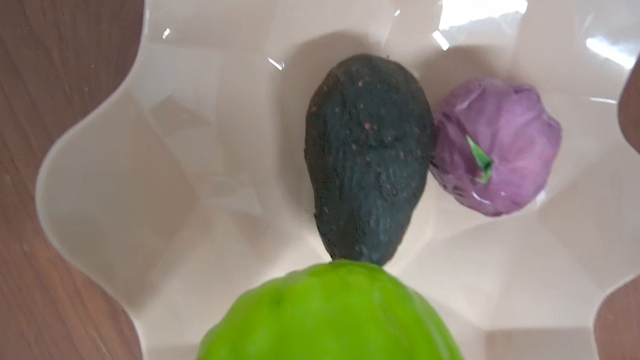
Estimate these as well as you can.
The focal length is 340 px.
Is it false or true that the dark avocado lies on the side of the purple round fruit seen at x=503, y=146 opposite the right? true
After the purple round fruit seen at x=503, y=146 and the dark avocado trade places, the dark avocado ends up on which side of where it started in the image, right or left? right
